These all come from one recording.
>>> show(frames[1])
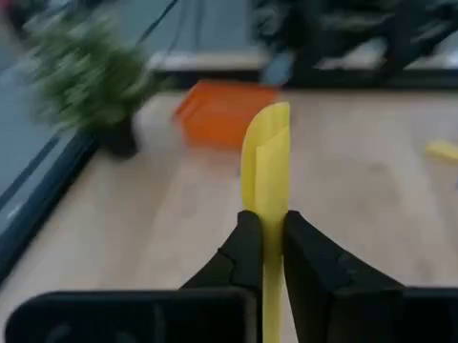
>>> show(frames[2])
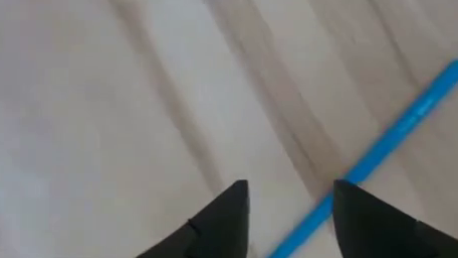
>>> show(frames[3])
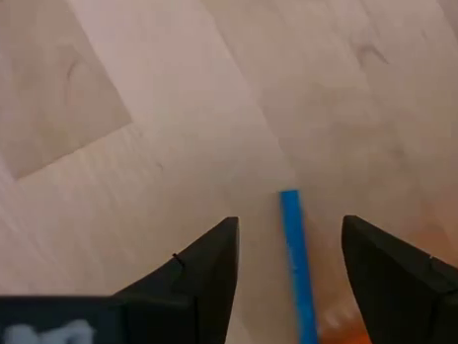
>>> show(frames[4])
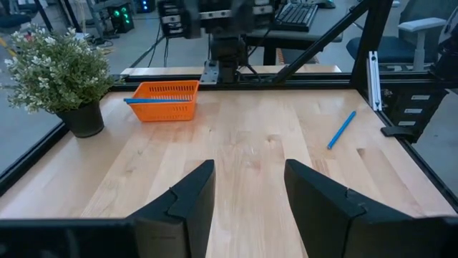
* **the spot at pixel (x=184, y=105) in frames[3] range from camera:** 0.132 m
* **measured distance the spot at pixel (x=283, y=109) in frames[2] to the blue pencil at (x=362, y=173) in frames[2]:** 0.052 m
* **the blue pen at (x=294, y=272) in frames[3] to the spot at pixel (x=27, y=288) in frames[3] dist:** 0.104 m
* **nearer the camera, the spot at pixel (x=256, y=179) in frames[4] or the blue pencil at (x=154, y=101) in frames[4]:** The spot at pixel (x=256, y=179) in frames[4]
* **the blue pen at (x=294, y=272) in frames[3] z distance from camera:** 0.129 m
